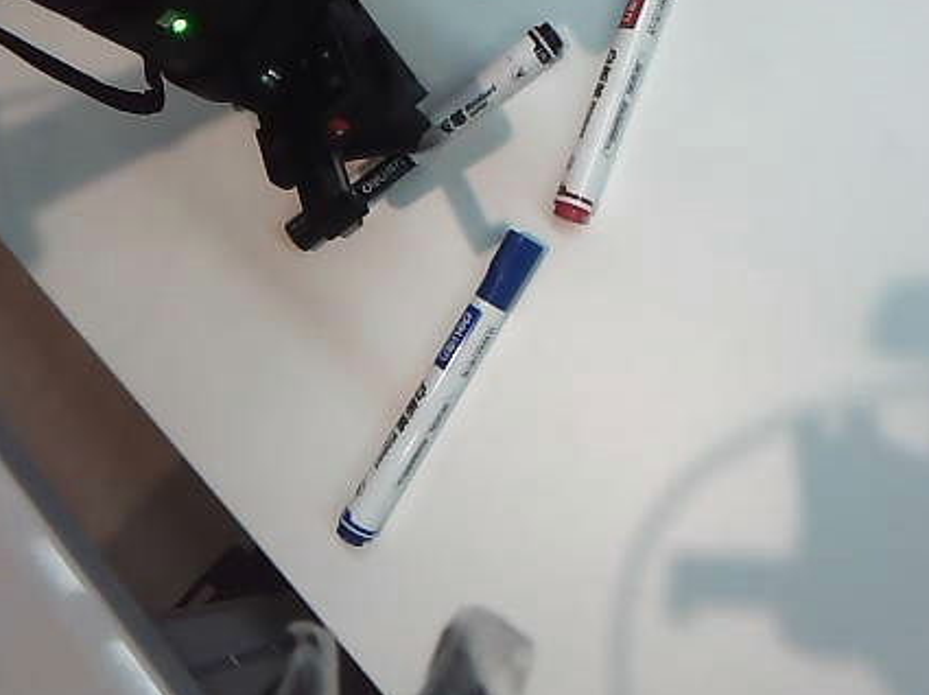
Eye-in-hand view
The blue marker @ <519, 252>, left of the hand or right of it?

Right.

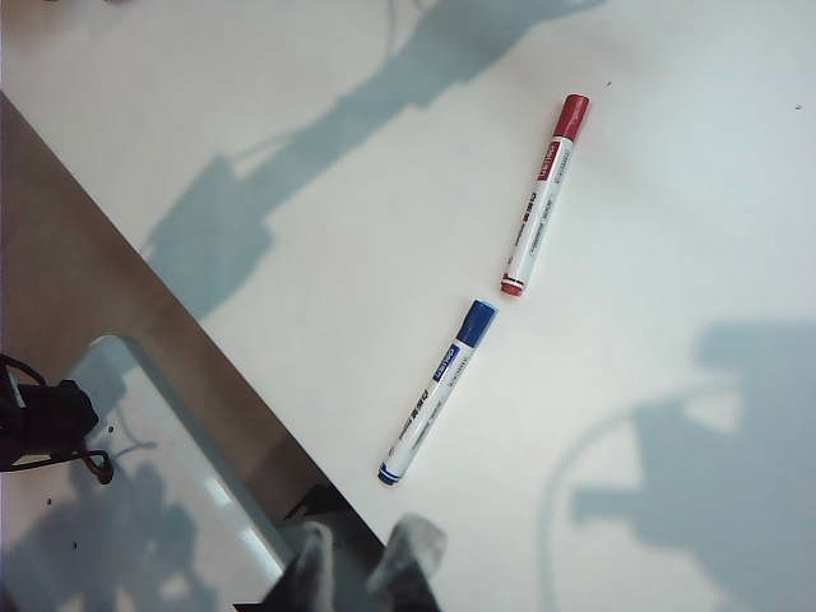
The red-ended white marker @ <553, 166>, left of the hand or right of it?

Right.

